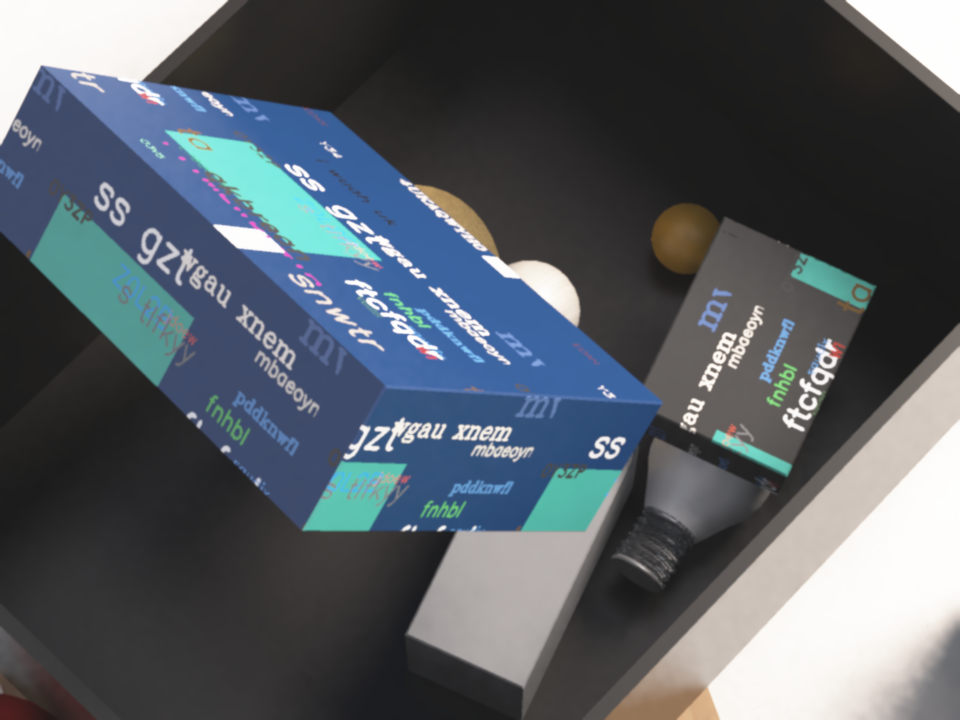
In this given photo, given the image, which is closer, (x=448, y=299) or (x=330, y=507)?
(x=330, y=507)

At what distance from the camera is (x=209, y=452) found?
4.397 ft

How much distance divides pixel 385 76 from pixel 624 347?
165mm

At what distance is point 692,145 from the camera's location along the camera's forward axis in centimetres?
138.8

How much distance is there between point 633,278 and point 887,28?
0.168m

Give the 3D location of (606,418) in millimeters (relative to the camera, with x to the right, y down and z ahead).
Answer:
(45, 21, 1126)

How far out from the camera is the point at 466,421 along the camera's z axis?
1066 mm

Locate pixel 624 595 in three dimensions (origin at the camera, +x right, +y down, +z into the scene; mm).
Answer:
(61, 99, 1319)

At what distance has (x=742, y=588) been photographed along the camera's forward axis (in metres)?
1.177

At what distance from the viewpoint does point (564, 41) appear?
1404mm

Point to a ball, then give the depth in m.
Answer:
[684,237], 1.341 m

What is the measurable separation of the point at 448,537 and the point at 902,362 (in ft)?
0.689

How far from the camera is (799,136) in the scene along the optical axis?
1.346 meters

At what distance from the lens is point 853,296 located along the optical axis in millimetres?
1273

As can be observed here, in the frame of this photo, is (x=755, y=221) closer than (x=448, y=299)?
No

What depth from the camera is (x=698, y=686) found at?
50.52 inches

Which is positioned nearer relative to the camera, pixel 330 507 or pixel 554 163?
pixel 330 507

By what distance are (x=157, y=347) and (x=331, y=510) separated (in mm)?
92
